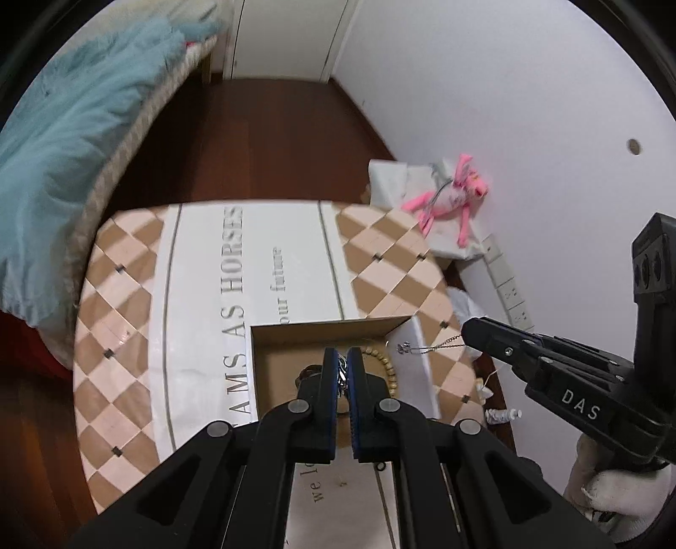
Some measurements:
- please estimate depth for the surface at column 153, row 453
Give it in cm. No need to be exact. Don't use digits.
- Nineteen centimetres.
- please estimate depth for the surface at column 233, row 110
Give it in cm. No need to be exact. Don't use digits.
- One hundred twenty-five centimetres.
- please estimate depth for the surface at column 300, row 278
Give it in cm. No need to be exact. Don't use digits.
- Thirty-four centimetres.
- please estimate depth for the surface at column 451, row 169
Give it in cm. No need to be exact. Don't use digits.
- Eighty-eight centimetres.
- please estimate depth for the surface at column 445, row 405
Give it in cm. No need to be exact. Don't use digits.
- Thirty-one centimetres.
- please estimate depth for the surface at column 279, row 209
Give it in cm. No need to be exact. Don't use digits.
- Thirty-nine centimetres.
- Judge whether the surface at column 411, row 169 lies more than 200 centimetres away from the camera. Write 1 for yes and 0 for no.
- 0
